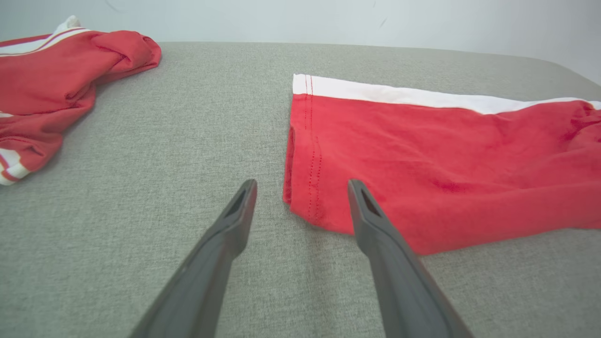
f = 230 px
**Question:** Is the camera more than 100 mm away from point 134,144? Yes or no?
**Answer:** yes

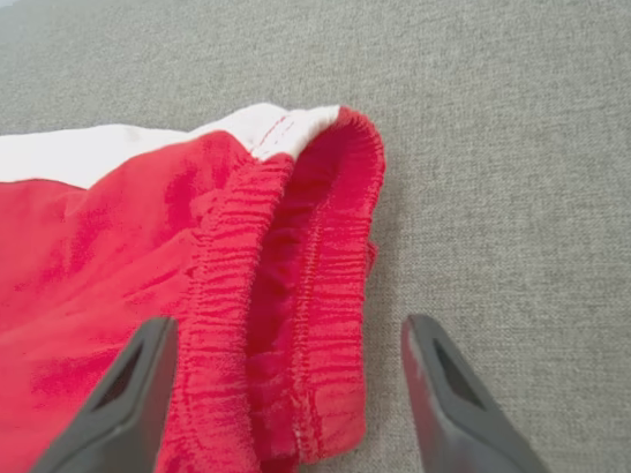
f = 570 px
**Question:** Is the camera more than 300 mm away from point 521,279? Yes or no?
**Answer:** no

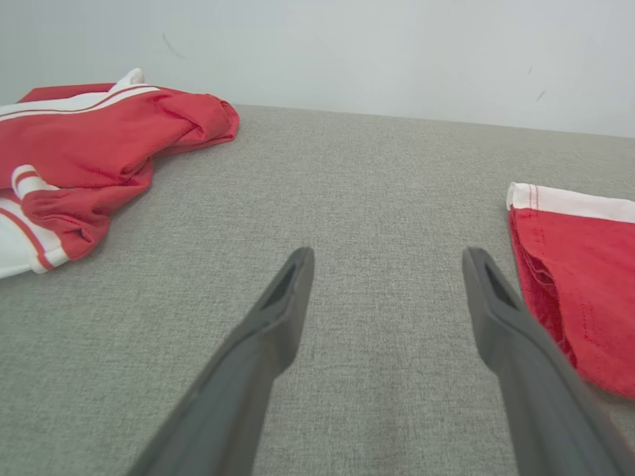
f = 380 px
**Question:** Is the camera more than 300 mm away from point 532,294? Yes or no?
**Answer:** no

